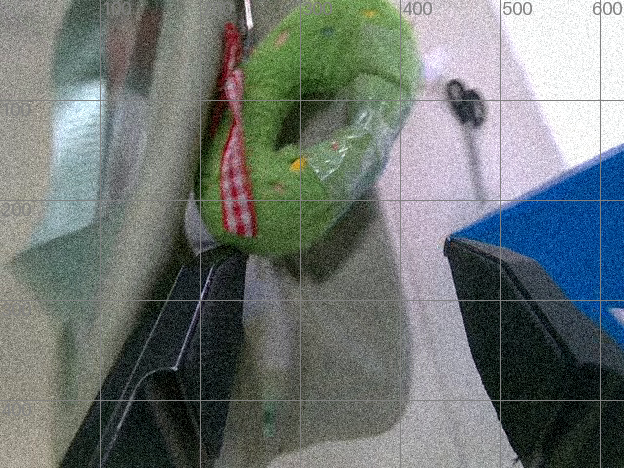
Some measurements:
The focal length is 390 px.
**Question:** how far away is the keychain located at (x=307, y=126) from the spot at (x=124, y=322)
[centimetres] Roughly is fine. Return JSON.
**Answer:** {"answer_cm": 7}

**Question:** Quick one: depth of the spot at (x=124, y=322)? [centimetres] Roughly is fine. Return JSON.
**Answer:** {"answer_cm": 7}

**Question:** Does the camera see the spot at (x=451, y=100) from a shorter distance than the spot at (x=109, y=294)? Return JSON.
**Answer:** {"answer": false}

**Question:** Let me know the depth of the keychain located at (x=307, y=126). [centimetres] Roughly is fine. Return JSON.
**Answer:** {"answer_cm": 11}

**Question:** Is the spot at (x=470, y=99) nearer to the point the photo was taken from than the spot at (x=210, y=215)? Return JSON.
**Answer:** {"answer": false}

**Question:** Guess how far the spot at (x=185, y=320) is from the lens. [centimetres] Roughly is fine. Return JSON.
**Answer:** {"answer_cm": 6}

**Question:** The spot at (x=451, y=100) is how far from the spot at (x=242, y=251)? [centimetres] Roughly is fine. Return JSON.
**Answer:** {"answer_cm": 44}

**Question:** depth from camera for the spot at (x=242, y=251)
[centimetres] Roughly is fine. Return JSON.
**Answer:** {"answer_cm": 9}

